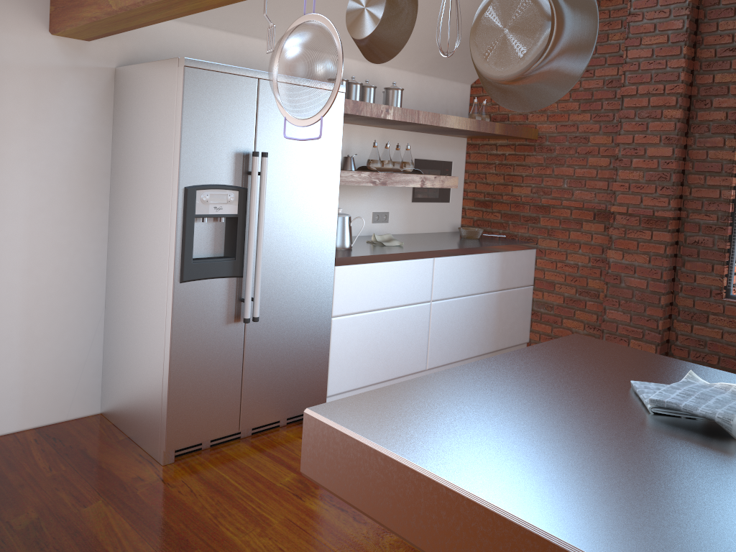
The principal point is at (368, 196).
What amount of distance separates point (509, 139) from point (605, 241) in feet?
3.54

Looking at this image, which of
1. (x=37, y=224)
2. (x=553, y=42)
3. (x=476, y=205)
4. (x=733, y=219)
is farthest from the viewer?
(x=476, y=205)

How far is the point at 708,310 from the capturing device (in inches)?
152

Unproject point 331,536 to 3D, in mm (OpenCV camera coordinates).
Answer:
(-133, 1247, 2319)

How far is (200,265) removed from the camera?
2776 millimetres

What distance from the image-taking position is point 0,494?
96.6 inches

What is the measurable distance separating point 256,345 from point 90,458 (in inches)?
33.5

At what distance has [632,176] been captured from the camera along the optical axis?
407 cm

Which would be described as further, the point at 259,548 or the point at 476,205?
the point at 476,205

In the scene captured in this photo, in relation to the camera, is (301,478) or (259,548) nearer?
(259,548)

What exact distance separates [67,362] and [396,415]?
2.52 metres

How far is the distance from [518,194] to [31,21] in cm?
342

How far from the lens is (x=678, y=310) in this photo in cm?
399

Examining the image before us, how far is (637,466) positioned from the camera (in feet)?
3.39

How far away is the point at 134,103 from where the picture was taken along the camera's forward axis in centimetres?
300

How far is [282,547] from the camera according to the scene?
224 cm

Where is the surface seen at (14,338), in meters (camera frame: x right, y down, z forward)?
(-1.65, 0.67, 2.96)

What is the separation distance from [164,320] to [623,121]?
308 centimetres

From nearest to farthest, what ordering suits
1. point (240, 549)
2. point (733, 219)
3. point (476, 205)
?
point (240, 549)
point (733, 219)
point (476, 205)

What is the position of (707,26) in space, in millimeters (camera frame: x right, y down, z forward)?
(2083, -1039, 3878)

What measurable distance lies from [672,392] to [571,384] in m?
0.21

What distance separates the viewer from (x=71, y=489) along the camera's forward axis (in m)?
2.52

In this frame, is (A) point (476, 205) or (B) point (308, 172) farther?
(A) point (476, 205)
